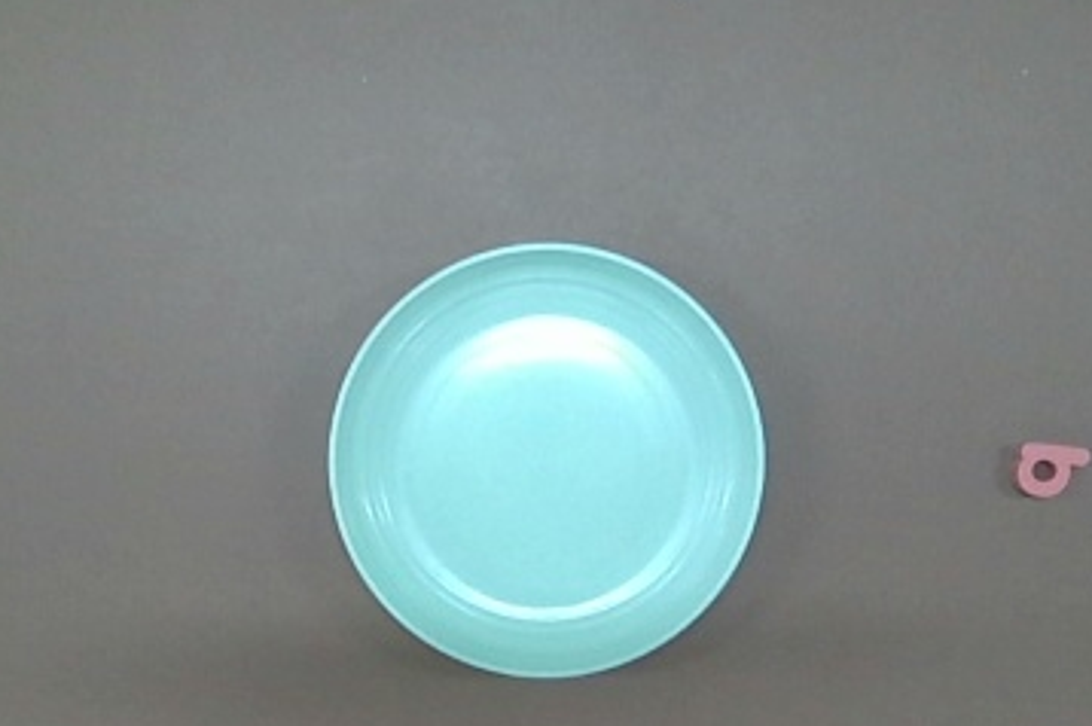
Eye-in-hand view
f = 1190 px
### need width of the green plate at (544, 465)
I'd say 198 millimeters.

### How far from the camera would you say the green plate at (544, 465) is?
Depth: 558 millimeters.

